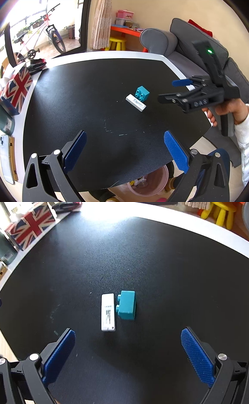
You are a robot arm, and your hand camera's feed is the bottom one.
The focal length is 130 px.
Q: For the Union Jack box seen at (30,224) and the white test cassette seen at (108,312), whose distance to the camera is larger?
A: The Union Jack box is the farther one.
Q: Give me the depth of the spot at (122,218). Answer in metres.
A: Roughly 0.310 m.
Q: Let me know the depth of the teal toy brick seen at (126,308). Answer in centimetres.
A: The teal toy brick seen at (126,308) sits about 17.0 cm away.
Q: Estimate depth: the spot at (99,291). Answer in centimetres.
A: Maybe 22.2 cm.
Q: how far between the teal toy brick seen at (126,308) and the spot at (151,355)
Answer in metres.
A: About 0.075 m, straight-line.
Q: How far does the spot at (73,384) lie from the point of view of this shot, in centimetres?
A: It's about 16.3 cm away.
